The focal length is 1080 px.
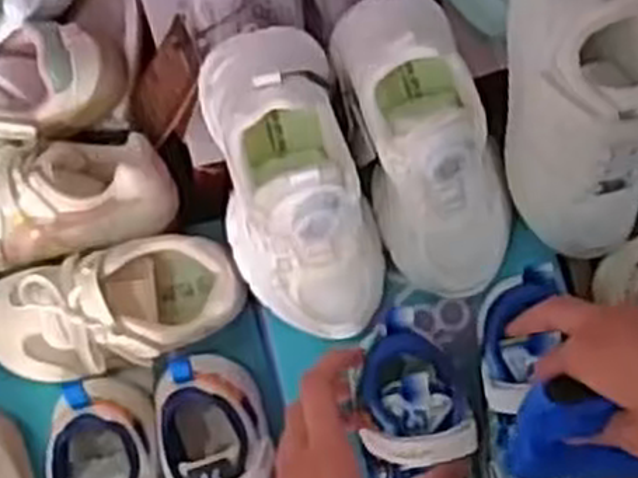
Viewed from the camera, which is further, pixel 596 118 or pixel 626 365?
pixel 596 118

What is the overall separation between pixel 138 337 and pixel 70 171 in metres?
0.134

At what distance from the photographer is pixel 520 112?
0.652m

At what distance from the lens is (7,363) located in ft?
2.355

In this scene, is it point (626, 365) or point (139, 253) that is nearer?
point (626, 365)

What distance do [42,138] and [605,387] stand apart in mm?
409

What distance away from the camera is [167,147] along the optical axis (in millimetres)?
727

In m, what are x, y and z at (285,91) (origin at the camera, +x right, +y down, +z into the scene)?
(-0.018, -0.081, 0.595)

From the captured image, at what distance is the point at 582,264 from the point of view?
2.300 feet

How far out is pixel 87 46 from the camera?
2.340ft

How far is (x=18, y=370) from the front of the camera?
0.715 m

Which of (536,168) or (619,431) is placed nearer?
(619,431)

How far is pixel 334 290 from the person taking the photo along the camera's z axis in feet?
2.142

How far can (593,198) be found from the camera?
25.62 inches

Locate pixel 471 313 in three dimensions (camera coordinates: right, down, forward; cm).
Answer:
(9.8, 4.8, 69.1)

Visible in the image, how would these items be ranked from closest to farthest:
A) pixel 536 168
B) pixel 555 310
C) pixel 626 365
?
pixel 626 365 → pixel 555 310 → pixel 536 168

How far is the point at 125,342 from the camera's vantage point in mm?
686

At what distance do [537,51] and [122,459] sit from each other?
0.358 m

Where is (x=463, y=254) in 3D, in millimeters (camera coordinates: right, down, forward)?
(89, 9, 659)

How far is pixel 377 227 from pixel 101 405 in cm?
20.7

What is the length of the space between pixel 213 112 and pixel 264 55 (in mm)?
45

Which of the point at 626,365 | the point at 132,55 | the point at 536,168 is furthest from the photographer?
the point at 132,55

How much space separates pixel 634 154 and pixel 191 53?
0.909ft
